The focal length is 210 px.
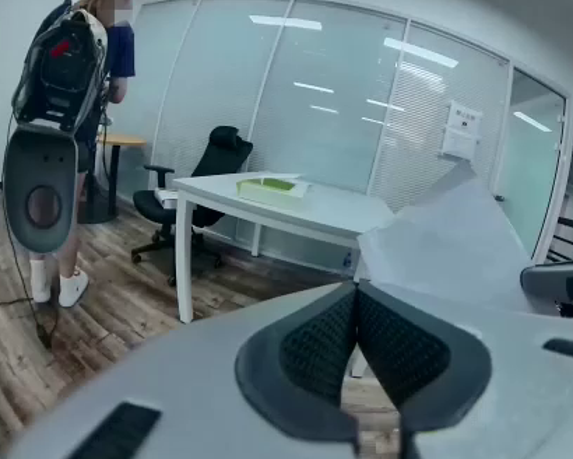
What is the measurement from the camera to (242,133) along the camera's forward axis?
1742 mm

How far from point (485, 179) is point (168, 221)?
97.03 inches

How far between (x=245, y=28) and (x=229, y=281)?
84.41 inches

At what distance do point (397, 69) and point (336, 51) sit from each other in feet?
1.794

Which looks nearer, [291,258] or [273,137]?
[273,137]

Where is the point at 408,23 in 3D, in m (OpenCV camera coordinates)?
(0.923, -1.728, 1.025)

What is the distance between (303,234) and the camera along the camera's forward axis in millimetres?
798

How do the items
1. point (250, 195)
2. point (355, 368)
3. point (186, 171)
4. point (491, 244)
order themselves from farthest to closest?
1. point (186, 171)
2. point (355, 368)
3. point (250, 195)
4. point (491, 244)

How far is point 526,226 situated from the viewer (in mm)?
1304

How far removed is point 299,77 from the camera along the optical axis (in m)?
1.463

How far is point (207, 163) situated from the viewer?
1705mm

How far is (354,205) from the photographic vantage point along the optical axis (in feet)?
3.734

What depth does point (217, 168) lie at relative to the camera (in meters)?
1.646

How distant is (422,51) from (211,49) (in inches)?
77.05

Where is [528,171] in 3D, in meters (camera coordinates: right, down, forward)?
(2.323, -0.439, 1.132)

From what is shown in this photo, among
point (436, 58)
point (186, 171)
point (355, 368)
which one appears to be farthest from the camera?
point (186, 171)

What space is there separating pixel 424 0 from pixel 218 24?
2.008 m

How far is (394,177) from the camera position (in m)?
1.495

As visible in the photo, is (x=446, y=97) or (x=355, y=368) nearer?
(x=355, y=368)

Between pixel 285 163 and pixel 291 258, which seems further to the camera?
pixel 291 258

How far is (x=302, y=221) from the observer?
0.767m

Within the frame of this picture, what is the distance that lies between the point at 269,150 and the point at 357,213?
3.544 feet

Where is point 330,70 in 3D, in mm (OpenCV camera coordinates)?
(289, -1272, 1374)
